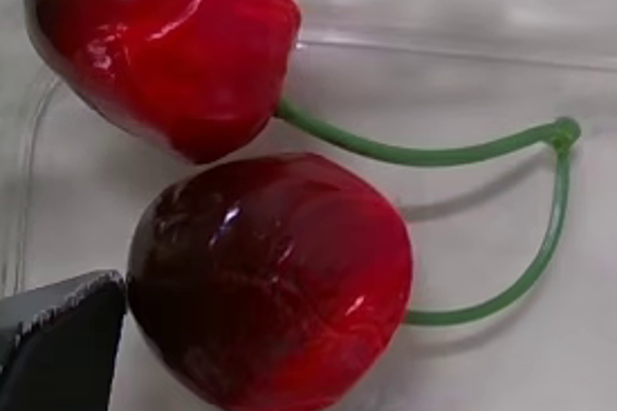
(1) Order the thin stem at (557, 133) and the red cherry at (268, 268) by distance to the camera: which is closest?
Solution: The red cherry is closer to the camera.
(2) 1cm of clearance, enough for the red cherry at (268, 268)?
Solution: No.
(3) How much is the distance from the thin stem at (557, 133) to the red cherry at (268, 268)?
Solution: I'd say 4.8cm.
